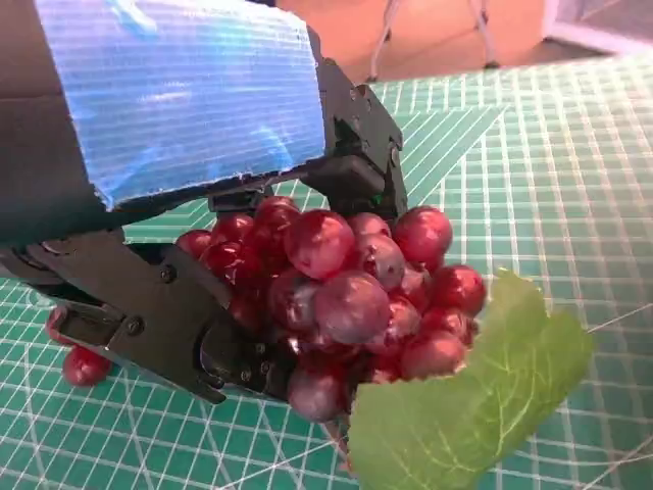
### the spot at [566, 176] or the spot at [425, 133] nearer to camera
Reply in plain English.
Between the spot at [566, 176] and the spot at [425, 133], the one closer to the camera is the spot at [566, 176].

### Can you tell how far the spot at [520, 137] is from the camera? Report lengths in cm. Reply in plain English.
The distance between the lens and the spot at [520, 137] is 20.6 centimetres.

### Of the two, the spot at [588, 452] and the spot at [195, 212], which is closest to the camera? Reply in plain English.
Between the spot at [588, 452] and the spot at [195, 212], the lens is nearest to the spot at [588, 452].

